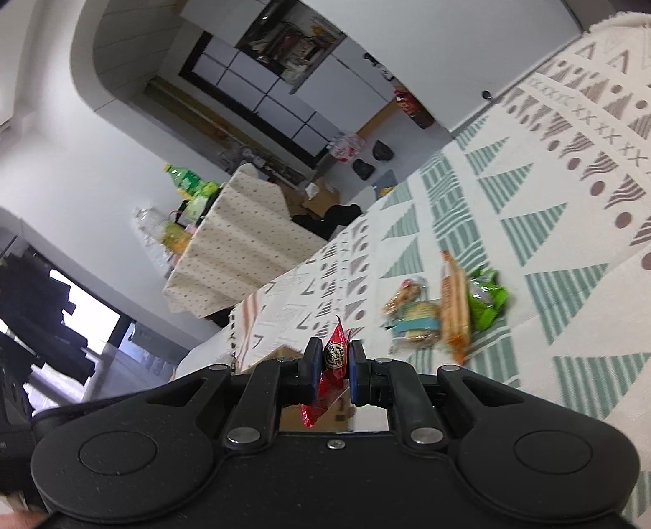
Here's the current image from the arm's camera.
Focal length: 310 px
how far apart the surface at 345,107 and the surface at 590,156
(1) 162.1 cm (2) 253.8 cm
(2)
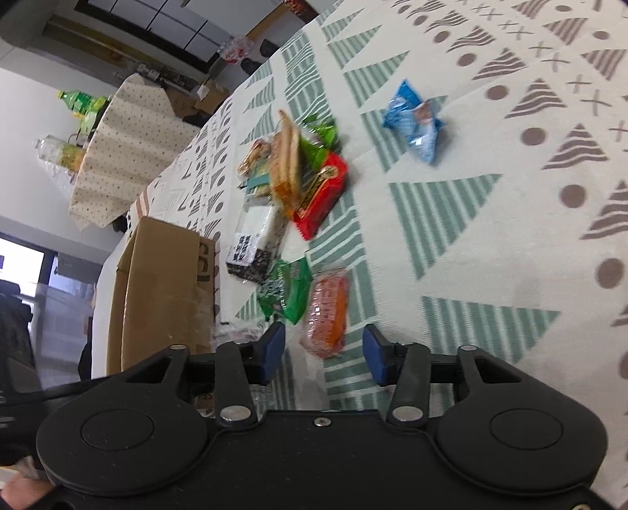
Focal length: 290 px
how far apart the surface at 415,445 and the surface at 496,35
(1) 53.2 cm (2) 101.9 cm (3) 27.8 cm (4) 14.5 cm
(3)
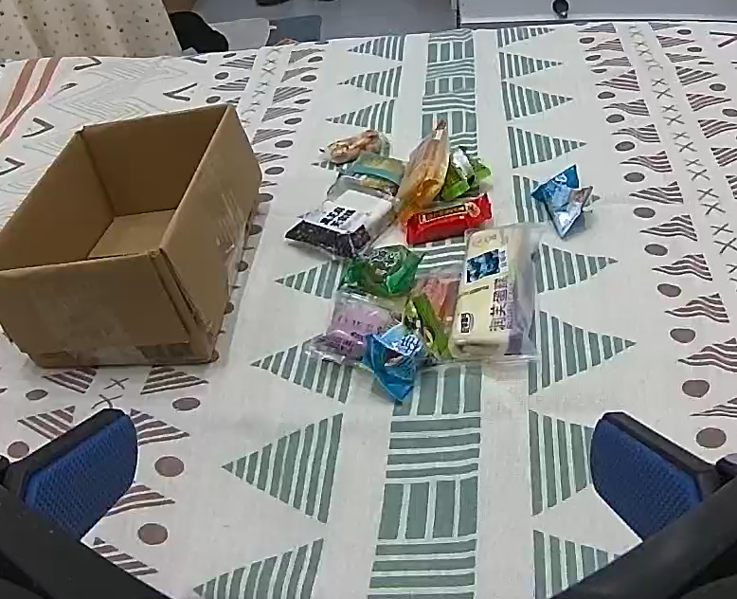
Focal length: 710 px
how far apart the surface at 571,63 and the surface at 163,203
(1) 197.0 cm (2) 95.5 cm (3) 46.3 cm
(3)
